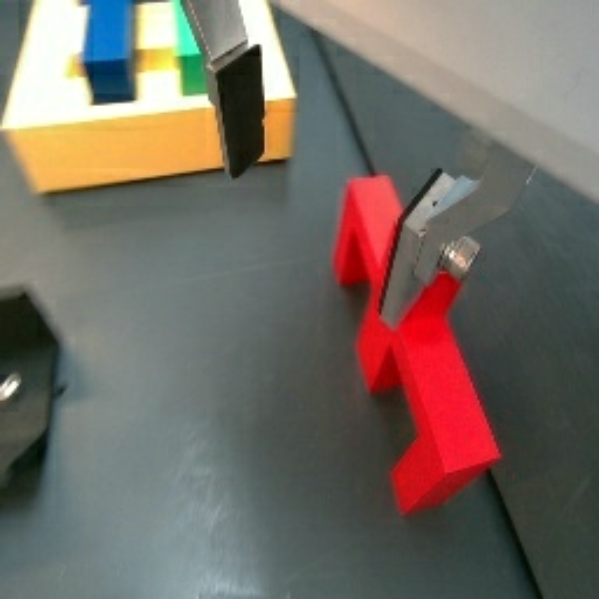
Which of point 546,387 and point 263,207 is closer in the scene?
point 546,387

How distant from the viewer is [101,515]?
21.3 centimetres

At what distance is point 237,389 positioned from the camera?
0.25 m

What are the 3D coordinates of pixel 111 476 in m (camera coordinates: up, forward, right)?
(-0.082, 0.223, -0.112)

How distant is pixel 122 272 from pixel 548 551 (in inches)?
12.55

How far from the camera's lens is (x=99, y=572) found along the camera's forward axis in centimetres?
20.0

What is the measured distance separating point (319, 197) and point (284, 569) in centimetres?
23.5

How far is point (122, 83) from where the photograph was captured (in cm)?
29.4

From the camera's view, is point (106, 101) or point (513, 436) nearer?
point (513, 436)

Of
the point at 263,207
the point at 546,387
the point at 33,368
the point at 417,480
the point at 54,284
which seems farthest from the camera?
the point at 263,207

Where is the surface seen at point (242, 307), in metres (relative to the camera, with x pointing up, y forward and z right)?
(-0.005, 0.284, -0.039)

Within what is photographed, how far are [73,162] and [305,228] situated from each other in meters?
0.20

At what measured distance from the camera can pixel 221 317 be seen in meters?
0.28

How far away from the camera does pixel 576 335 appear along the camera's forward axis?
21.7cm

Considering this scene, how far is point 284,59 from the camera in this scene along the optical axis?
44.9cm

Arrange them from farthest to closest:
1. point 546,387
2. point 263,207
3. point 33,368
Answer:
1. point 263,207
2. point 33,368
3. point 546,387

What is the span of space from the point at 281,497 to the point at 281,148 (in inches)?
9.35

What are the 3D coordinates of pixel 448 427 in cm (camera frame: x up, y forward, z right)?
(-4.8, 18.1, 7.7)

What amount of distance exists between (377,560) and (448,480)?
0.205ft

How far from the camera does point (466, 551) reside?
219 mm

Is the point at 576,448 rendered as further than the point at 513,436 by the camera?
No

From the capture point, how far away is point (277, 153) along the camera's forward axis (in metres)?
0.35

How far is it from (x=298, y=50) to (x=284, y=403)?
0.36 meters
